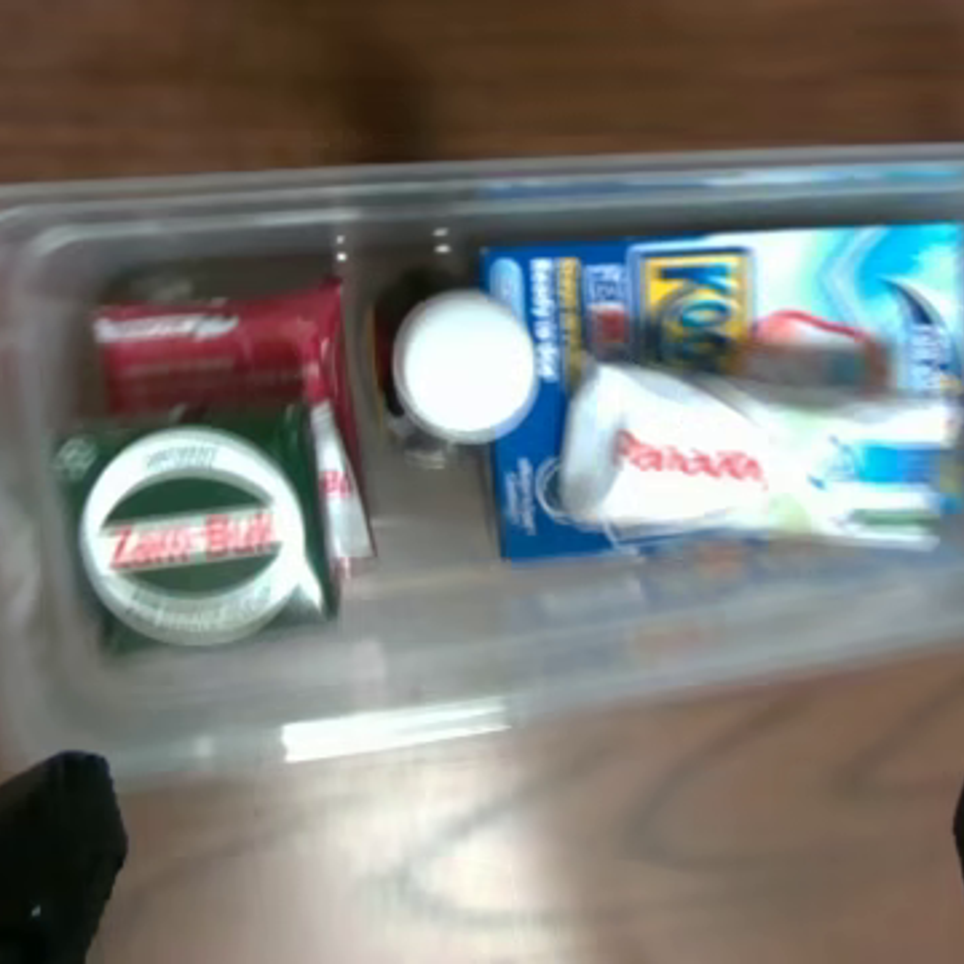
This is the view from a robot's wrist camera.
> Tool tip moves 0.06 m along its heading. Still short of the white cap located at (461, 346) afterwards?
yes
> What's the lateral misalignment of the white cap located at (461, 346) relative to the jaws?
Roughly 1.2 cm left for the white cap located at (461, 346).
